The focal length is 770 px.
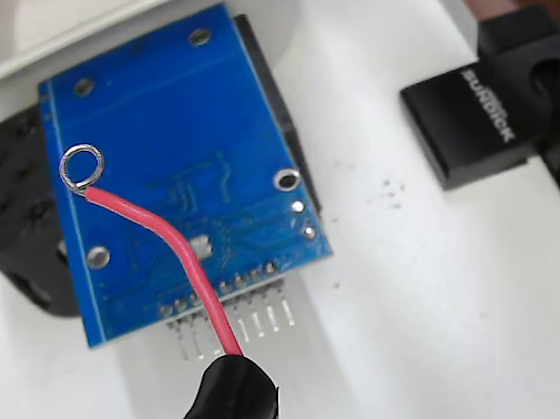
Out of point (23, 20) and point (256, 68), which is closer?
point (256, 68)

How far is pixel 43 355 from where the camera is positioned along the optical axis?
0.32m

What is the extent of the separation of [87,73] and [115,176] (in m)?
0.06

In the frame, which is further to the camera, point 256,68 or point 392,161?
point 392,161

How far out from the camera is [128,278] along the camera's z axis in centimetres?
24.4

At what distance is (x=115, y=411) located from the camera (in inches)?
12.00

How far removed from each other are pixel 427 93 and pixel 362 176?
1.83 inches

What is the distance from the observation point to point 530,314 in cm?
29.0

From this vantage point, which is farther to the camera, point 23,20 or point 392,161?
point 23,20

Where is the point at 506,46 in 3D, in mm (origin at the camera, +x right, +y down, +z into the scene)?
(103, -76, 332)

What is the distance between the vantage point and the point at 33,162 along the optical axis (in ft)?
0.96

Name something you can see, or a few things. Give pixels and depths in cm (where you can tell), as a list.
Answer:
- blue circuit board (173, 151): 26.7 cm
- red wire (166, 232)
- ring terminal (80, 166)
- small black block (478, 111): 31.7 cm

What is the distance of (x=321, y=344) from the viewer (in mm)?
302

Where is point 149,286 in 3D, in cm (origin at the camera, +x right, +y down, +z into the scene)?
(-4.2, 2.4, 24.0)

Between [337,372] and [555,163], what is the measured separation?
0.417 feet

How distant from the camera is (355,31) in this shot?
0.37 m

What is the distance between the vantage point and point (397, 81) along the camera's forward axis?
1.152 ft

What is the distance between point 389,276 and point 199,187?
0.314ft
